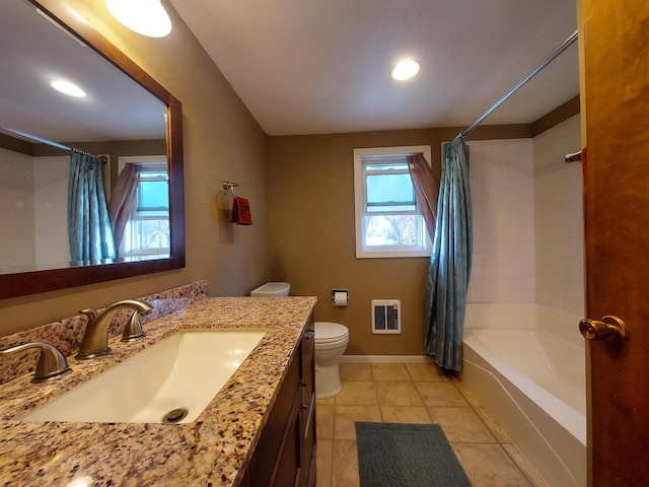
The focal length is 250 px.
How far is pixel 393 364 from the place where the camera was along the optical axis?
7.45 feet

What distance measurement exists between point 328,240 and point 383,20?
1594 millimetres

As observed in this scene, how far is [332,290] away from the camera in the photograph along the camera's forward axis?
7.70 feet

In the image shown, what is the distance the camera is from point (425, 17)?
45.8 inches

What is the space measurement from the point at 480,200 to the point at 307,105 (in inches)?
67.7

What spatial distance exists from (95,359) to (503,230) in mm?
2748

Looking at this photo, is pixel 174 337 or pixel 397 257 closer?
pixel 174 337

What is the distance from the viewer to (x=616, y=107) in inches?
23.4

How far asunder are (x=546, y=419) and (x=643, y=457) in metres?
0.76

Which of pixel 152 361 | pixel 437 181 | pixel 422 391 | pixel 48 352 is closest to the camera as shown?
pixel 48 352

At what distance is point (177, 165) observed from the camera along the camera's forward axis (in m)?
1.04

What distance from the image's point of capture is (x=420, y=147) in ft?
7.43

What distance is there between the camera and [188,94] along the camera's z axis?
1.16 m

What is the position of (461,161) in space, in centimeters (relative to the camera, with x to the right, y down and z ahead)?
(111, -66, 199)

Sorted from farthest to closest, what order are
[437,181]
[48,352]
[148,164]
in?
[437,181] > [148,164] > [48,352]

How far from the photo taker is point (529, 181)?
7.22 feet

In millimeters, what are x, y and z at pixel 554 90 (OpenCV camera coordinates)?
(1619, -1075, 1735)

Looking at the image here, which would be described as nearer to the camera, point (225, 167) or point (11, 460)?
point (11, 460)

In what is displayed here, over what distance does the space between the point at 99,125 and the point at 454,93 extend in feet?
6.69

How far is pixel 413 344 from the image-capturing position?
230cm

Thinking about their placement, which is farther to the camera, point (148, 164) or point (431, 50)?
point (431, 50)

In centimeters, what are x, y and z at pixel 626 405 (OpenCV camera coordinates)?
(72, 39, 59)

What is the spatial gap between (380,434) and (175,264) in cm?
147
